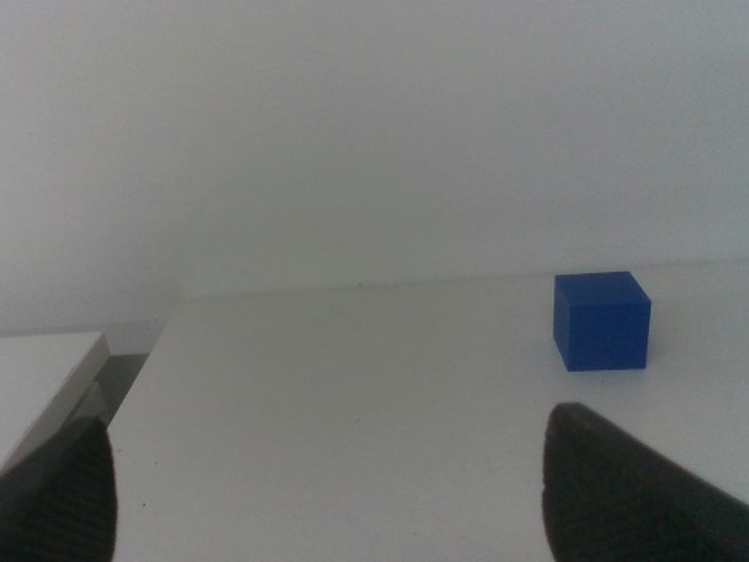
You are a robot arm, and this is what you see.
- range to the blue cube at <599, 319> from gripper tips: 15.5 in
